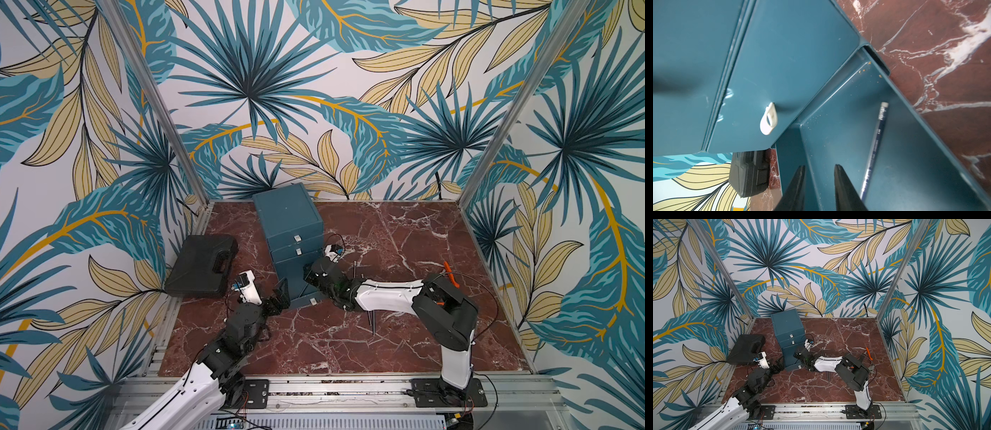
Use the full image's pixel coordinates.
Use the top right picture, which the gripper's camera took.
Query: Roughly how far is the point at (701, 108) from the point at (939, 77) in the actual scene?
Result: approximately 21.1 cm
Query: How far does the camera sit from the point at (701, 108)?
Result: approximately 9.2 cm
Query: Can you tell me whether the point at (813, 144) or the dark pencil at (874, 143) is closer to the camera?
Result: the dark pencil at (874, 143)
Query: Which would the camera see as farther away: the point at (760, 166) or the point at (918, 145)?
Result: the point at (760, 166)
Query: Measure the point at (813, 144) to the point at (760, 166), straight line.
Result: approximately 20.1 cm
